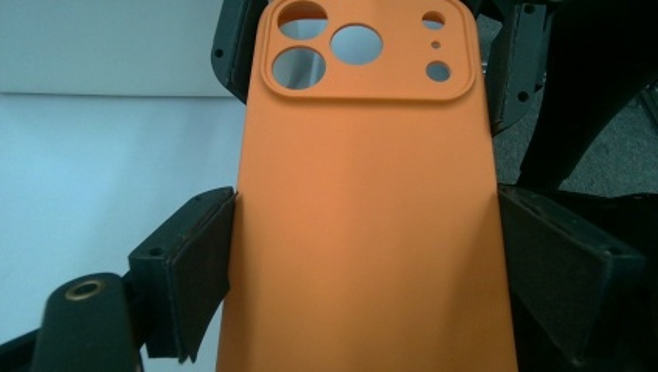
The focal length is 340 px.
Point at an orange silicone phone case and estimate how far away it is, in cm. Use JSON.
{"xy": [368, 275], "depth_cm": 8.1}
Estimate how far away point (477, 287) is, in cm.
8.0
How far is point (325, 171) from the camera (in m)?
0.089
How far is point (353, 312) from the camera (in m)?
0.079
